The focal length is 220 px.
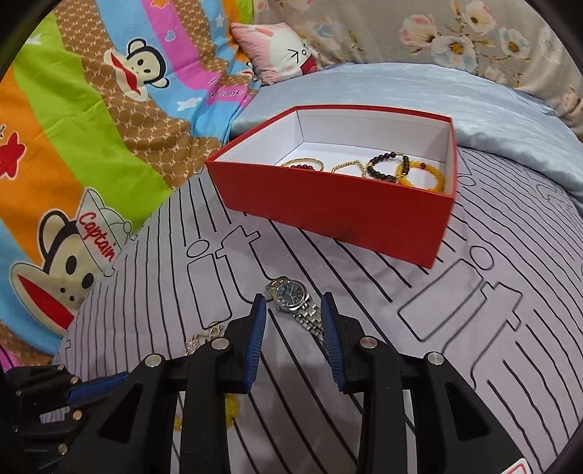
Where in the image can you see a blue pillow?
[492, 106]

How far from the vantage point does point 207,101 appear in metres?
0.459

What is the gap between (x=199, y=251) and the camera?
0.216 meters

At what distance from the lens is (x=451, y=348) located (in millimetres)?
106

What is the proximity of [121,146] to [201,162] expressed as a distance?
0.560ft

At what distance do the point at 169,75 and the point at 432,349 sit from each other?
27.92 inches

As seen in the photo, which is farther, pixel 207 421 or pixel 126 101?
pixel 126 101

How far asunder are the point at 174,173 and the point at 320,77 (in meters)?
0.618

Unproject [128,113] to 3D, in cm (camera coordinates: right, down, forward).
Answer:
(-31.1, -24.8, 28.6)

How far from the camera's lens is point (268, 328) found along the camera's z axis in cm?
14.9

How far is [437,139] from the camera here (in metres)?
0.215

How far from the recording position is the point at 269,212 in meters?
0.214

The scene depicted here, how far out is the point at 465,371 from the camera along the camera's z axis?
0.303 ft

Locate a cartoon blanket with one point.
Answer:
[73,146]

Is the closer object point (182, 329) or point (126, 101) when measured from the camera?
point (182, 329)

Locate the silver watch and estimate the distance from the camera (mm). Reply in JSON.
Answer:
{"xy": [293, 299], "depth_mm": 153}

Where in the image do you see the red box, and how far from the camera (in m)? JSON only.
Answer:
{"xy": [328, 210], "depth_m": 0.165}

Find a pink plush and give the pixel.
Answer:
(288, 47)

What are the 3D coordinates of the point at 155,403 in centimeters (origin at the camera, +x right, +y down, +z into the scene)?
(-4.1, 4.7, 4.5)

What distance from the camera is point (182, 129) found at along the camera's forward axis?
0.389 m

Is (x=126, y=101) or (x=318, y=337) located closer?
(x=318, y=337)

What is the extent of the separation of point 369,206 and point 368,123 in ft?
0.618
